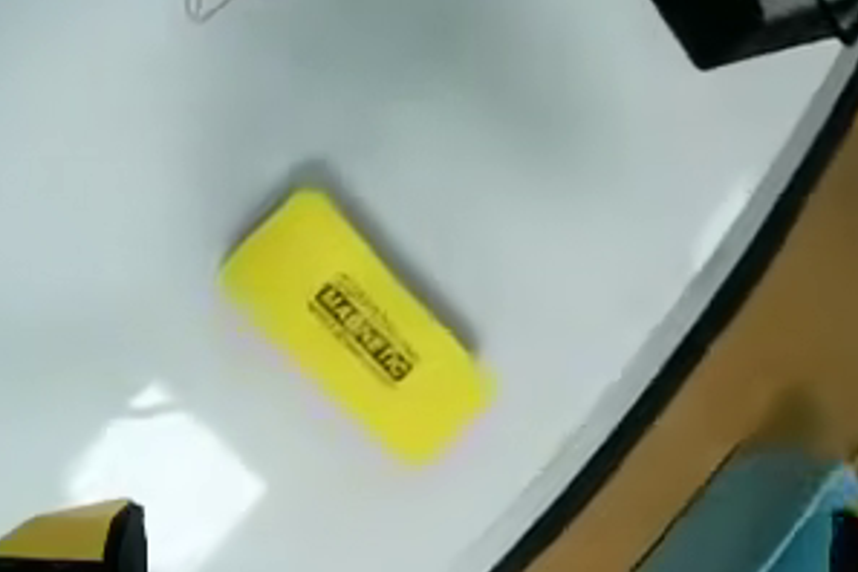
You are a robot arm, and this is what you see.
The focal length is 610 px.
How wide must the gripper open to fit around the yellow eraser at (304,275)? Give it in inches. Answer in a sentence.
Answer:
The real width of the yellow eraser at (304,275) is roughly 1.9 inches.
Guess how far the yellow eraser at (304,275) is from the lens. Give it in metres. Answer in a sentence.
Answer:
From the lens, the yellow eraser at (304,275) is about 0.210 metres away.
